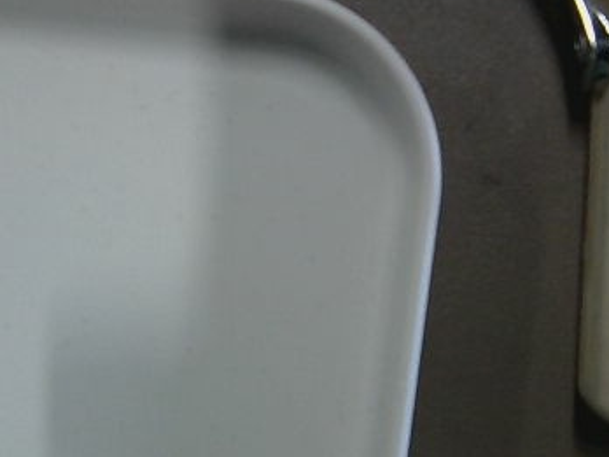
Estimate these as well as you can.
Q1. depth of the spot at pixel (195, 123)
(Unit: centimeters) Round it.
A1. I'd estimate 15 cm.

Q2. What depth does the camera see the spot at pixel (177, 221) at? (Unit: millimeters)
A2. About 156 mm from the camera.

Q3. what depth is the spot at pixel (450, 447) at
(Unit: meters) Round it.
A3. The spot at pixel (450, 447) sits about 0.15 m away.

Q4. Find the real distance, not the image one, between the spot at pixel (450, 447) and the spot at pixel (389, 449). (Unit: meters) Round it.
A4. Best guess: 0.01 m.

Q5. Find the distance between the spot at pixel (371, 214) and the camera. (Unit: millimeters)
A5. The camera is 154 mm from the spot at pixel (371, 214).

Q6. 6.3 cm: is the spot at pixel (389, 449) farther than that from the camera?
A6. Yes

